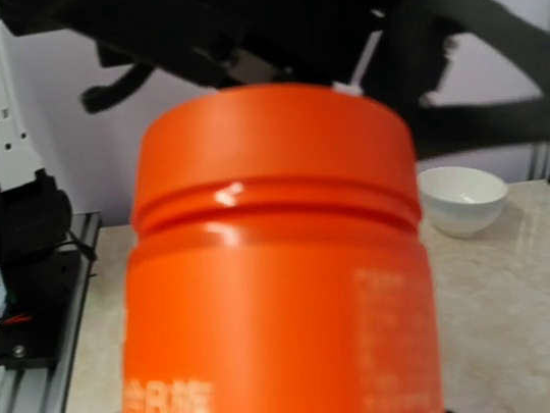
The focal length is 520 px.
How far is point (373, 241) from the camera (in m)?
0.071
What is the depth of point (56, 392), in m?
0.410
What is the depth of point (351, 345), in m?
0.063
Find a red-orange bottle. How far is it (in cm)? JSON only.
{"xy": [279, 286], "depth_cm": 6.5}
